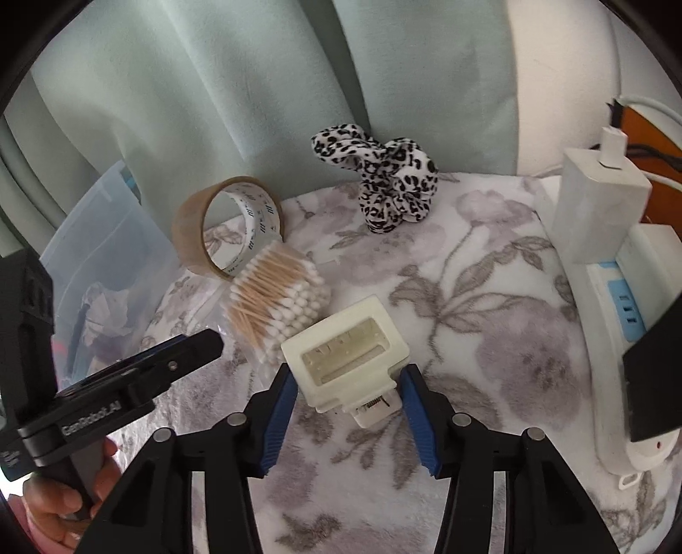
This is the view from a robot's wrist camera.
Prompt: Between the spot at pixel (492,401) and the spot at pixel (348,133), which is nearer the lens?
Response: The spot at pixel (492,401) is nearer.

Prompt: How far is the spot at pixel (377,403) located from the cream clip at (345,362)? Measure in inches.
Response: Around 1.0 inches, point to point.

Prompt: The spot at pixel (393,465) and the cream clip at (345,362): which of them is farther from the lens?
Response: The cream clip at (345,362), by depth.

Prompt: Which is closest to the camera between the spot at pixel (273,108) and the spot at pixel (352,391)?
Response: I'd say the spot at pixel (352,391).

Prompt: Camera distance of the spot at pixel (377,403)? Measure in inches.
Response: Roughly 4.4 inches from the viewpoint.

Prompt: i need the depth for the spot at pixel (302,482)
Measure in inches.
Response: Its depth is about 3.9 inches.

